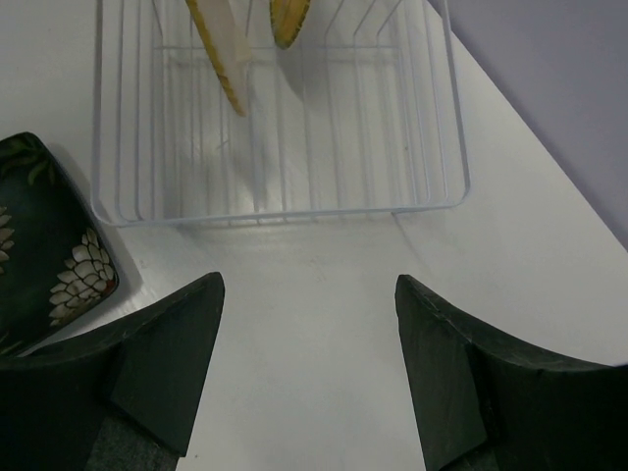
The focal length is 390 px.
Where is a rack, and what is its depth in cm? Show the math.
Location: (349, 130)
Edge pixels: (94, 112), (458, 112)
Size in pixels = 458 - 94 = 364 px
Real size ~ 41.0 cm
Distance from the camera = focal length * real size / size in pixels = 390 * 41.0 / 364 = 43.9 cm
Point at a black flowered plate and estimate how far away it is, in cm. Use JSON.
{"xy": [57, 270], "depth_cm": 37.6}
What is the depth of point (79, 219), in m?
0.378
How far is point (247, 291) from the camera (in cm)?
40.1
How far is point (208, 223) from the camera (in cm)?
40.8
